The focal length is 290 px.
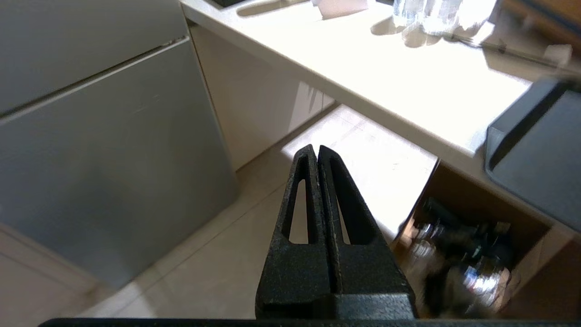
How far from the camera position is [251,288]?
1141 mm

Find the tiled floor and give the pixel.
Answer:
(363, 155)

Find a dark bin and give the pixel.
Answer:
(535, 150)
